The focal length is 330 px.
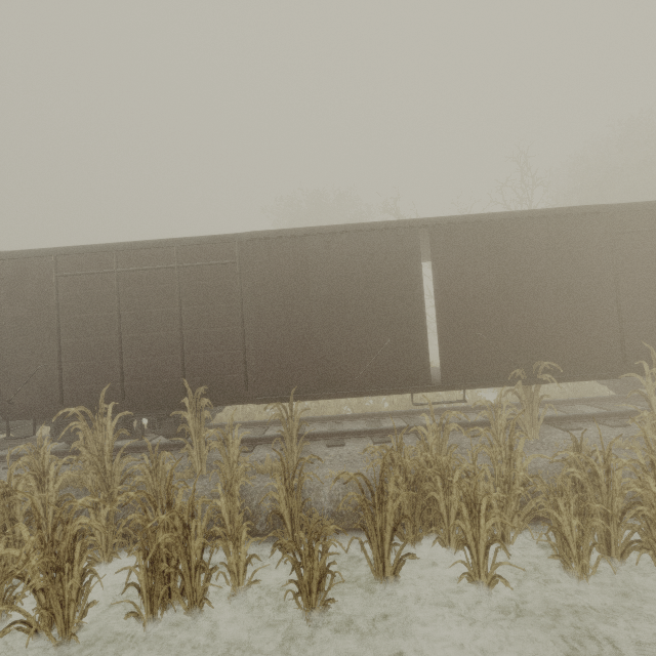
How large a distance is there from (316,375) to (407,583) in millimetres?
3766

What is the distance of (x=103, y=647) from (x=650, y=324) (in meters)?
10.7

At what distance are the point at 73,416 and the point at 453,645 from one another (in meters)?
7.82

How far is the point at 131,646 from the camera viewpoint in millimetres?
3902

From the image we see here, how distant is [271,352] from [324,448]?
2410mm

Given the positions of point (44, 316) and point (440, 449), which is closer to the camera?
point (440, 449)

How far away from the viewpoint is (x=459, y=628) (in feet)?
12.5

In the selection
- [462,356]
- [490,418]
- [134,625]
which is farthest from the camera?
[462,356]

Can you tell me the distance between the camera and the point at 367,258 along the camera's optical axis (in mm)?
7020

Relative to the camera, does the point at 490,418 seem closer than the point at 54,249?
Yes

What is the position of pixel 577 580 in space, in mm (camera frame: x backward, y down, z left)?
(-4117, 3172, -3133)

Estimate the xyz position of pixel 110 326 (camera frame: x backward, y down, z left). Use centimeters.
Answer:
(-709, -3, 471)

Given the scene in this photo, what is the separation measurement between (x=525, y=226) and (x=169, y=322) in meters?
7.89

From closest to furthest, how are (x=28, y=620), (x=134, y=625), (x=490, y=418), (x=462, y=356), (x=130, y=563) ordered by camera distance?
(x=28, y=620), (x=134, y=625), (x=130, y=563), (x=490, y=418), (x=462, y=356)

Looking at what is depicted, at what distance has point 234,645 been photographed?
3822 mm

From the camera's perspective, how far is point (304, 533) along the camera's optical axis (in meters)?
5.30

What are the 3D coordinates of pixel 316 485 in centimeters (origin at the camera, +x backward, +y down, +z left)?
(-586, 281, 21)

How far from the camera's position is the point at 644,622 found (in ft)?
12.1

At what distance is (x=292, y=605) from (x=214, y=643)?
0.98 meters

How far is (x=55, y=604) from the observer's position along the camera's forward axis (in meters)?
3.66

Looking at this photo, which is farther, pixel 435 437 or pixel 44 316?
pixel 44 316

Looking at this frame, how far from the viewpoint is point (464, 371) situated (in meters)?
6.91

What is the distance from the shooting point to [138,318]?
708 cm
